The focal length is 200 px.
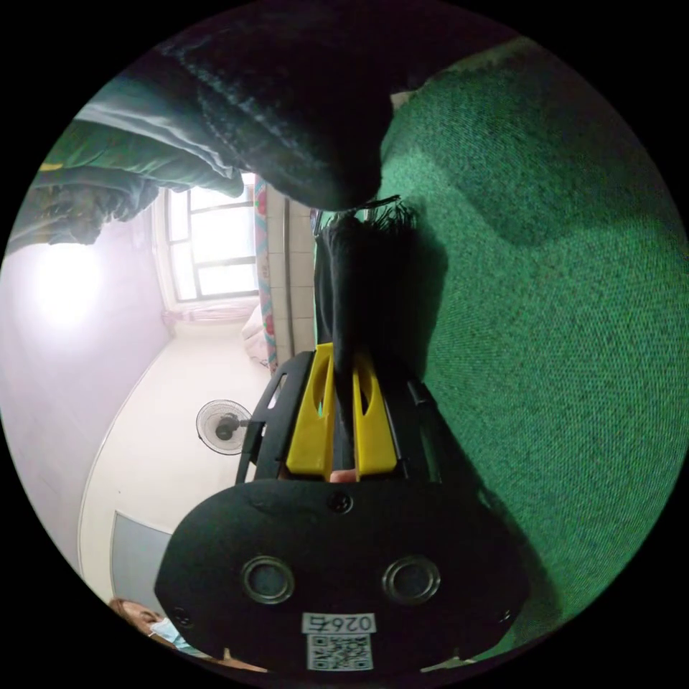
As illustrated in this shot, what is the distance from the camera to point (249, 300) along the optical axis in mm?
3088

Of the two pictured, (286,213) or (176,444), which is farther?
(176,444)

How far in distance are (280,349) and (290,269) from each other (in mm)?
623

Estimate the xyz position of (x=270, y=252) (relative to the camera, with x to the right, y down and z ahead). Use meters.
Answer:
(-0.484, -0.642, 1.173)

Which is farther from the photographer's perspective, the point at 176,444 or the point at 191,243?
the point at 191,243

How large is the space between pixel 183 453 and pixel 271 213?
2.310 m

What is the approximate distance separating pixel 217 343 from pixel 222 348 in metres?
0.167

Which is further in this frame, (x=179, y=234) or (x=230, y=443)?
(x=179, y=234)

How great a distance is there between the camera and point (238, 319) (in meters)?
3.088

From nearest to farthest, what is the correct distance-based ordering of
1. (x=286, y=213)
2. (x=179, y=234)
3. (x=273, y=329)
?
(x=286, y=213) → (x=273, y=329) → (x=179, y=234)

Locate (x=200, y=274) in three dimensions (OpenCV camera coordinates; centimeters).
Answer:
(-247.6, -131.2, 280.1)

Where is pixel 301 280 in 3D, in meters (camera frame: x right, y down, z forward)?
(-0.298, -0.484, 1.313)

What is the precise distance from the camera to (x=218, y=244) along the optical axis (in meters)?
2.628

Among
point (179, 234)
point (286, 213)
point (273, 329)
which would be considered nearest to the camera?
point (286, 213)

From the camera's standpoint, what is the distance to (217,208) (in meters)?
2.327

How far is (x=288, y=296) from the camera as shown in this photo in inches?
53.24

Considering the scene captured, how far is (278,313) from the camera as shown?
4.611ft

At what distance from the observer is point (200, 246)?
2.568 meters

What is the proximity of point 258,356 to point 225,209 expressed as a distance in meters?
2.370

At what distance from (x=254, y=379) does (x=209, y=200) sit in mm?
2904

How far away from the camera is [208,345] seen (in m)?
2.865

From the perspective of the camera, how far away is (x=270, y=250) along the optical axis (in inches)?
45.94

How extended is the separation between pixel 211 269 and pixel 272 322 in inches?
98.04
